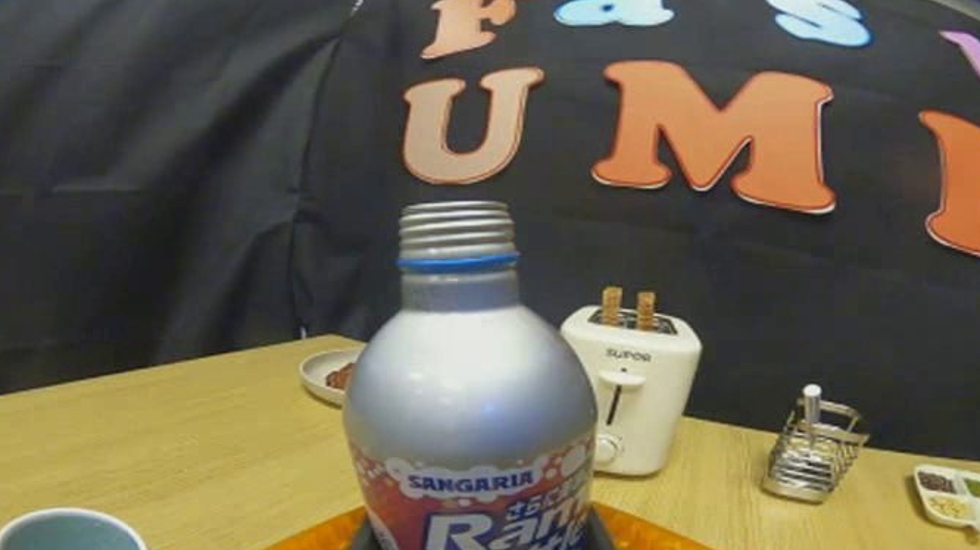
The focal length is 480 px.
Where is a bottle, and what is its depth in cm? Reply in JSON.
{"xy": [467, 391], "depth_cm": 9.8}
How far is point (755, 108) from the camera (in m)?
0.56
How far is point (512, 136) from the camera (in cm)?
76.5
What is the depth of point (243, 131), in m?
0.76
